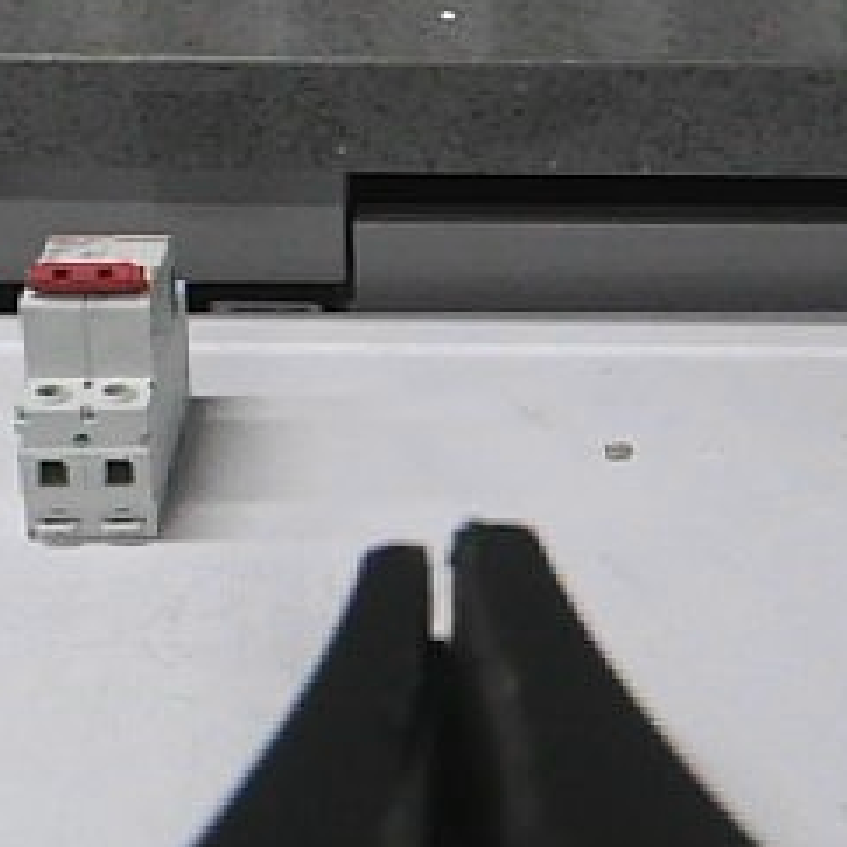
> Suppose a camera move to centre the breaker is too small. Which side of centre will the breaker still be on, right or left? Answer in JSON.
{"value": "left"}
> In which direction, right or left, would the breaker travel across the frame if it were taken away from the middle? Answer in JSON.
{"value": "left"}
